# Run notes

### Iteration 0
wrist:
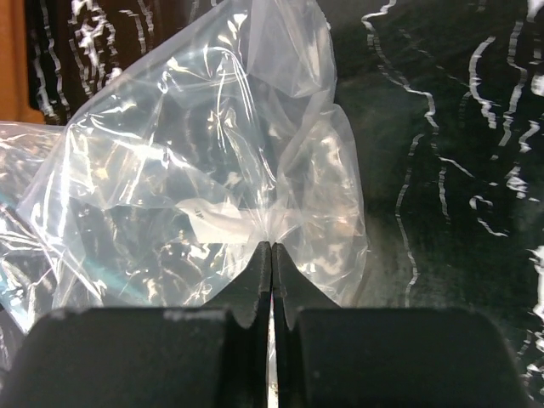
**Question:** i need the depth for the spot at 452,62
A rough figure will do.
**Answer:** Estimated at 159 millimeters.

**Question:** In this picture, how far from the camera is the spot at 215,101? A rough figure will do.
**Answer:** Close to 236 millimeters.

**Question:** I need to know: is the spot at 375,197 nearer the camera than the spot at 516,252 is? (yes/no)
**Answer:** No

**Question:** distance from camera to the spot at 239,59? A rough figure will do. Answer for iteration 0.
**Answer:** 219 millimeters, roughly.


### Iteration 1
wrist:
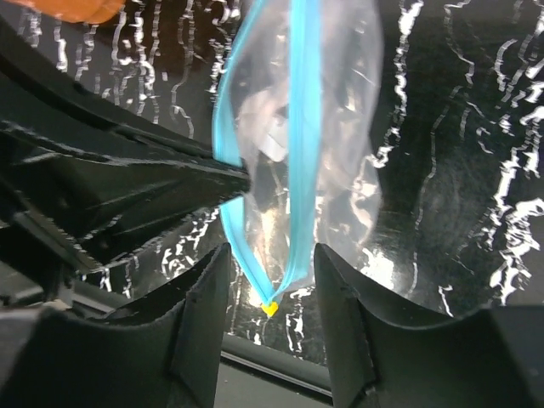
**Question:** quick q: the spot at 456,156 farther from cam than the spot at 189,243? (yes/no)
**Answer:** No


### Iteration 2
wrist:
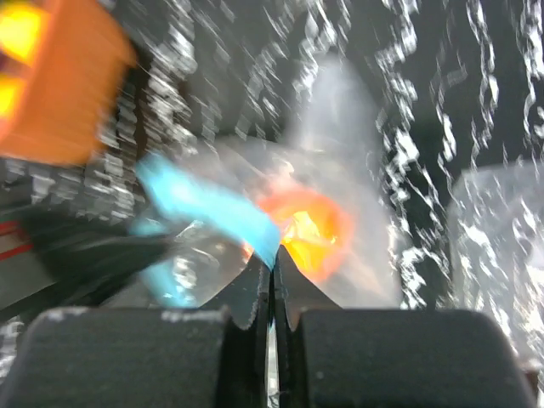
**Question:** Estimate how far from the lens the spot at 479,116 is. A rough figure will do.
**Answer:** I'd estimate 420 millimeters.


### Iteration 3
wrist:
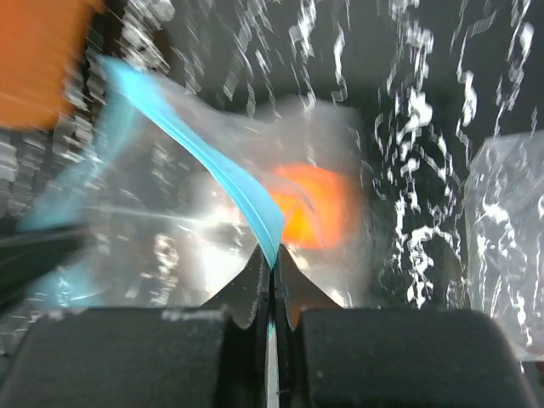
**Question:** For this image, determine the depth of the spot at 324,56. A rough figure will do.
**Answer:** Roughly 387 millimeters from the viewpoint.

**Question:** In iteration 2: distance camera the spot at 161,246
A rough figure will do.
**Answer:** 251 millimeters, roughly.

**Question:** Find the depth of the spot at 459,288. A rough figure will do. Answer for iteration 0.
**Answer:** It's about 174 millimeters away.

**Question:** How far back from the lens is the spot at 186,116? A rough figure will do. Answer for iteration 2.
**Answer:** 498 millimeters, roughly.

